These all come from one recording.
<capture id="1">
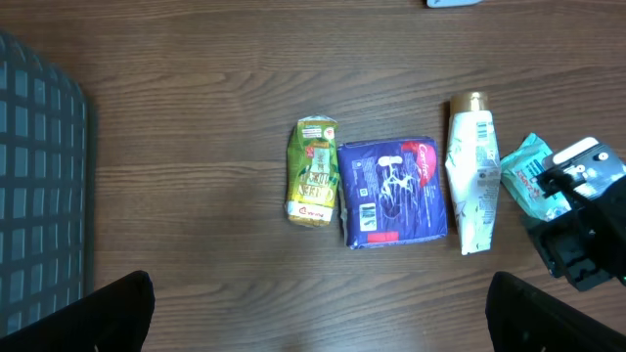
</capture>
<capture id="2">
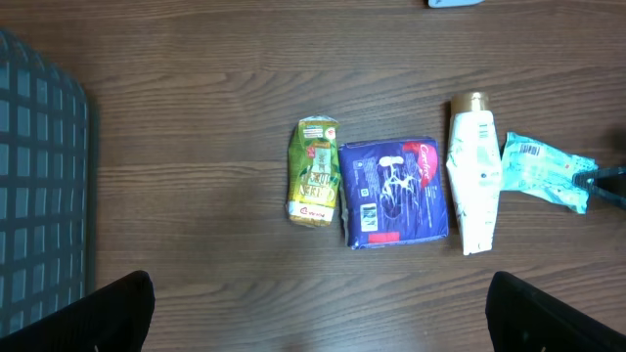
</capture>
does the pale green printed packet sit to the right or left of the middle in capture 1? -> Right.
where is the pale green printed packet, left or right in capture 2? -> Right.
